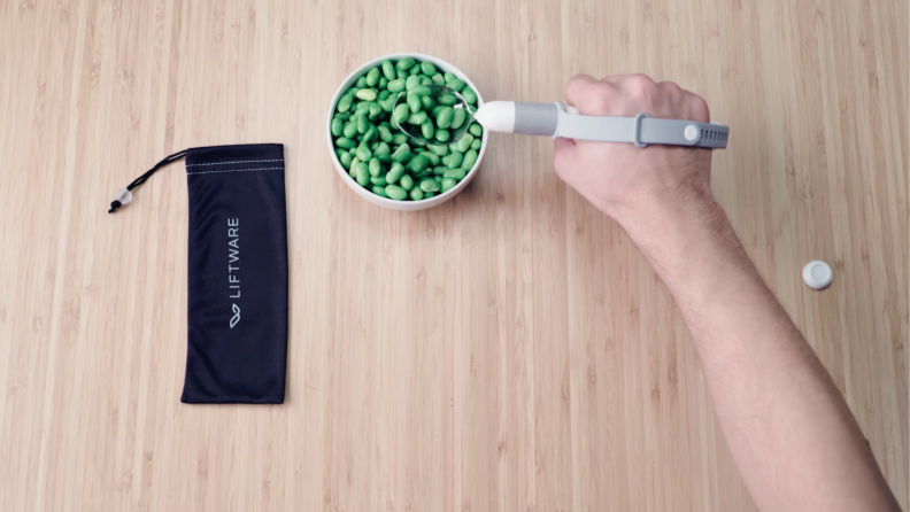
The picture puts the stainless steel spoon bowl seen at [438, 99] at a depth of 61.4 cm.
The white bowl seen at [368, 192] has a width of 11.7 cm.
To fit around the stainless steel spoon bowl seen at [438, 99], the fingers should spread 4.6 cm.
The actual distance between the black drawstring pouch seen at [233, 272] and the pile of green beans seen at [392, 146] is close to 16.6 cm.
Of the spoon seen at [568, 124] and the black drawstring pouch, the lower depth value goes to the spoon.
From one end to the other, the spoon seen at [568, 124] is roughly 22.2 cm.
The spoon seen at [568, 124] lies at a distance from the white bowl seen at [368, 192] of about 15.6 cm.
